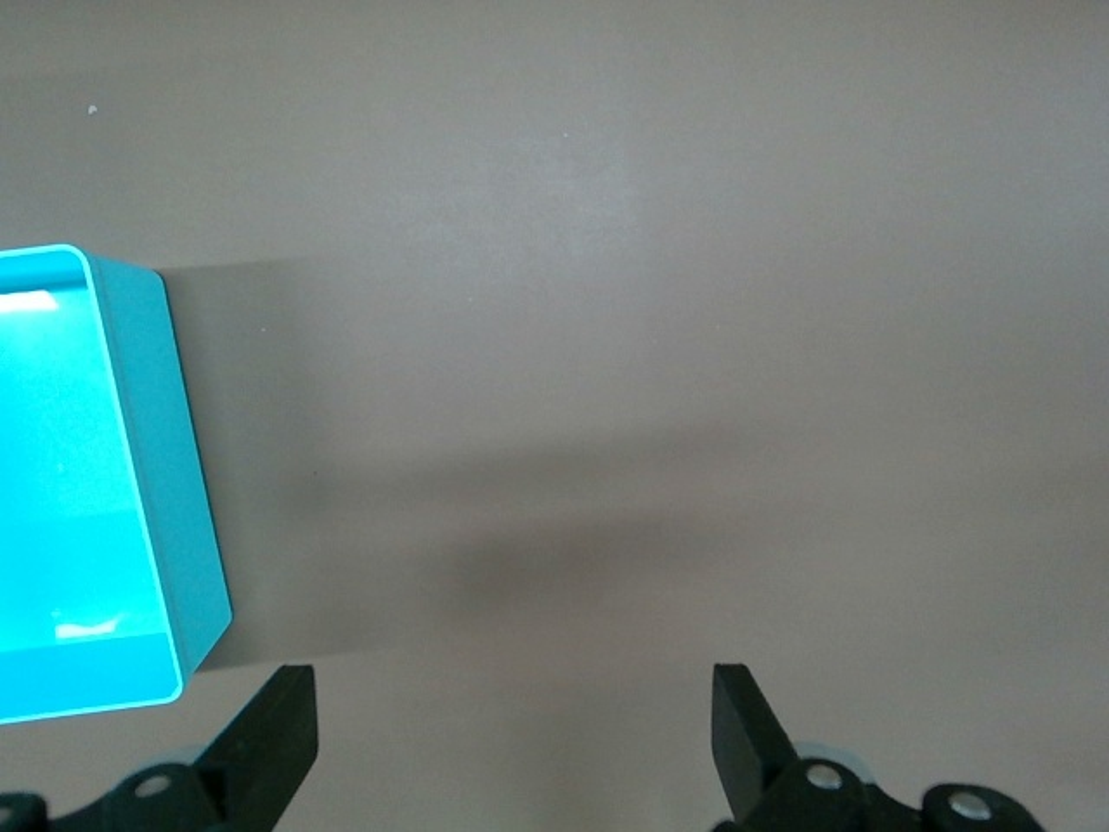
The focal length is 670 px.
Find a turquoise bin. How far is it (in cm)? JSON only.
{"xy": [113, 588], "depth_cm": 56.8}
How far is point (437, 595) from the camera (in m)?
0.57
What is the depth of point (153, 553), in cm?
45.8
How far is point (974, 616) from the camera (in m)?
0.59
